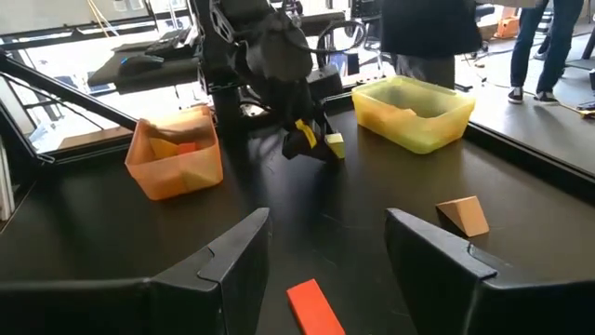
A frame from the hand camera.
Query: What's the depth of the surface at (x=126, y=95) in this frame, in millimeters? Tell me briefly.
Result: Along the camera's viewing axis, the surface at (x=126, y=95) is 947 millimeters out.
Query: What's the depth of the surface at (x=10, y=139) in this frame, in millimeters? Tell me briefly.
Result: Along the camera's viewing axis, the surface at (x=10, y=139) is 489 millimeters out.
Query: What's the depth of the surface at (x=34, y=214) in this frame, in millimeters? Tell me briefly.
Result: Along the camera's viewing axis, the surface at (x=34, y=214) is 442 millimeters out.
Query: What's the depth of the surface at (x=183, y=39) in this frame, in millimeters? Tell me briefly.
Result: Along the camera's viewing axis, the surface at (x=183, y=39) is 1005 millimeters out.
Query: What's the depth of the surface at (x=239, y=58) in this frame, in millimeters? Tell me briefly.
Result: Along the camera's viewing axis, the surface at (x=239, y=58) is 378 millimeters out.
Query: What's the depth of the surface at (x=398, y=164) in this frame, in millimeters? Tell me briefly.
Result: Along the camera's viewing axis, the surface at (x=398, y=164) is 468 millimeters out.
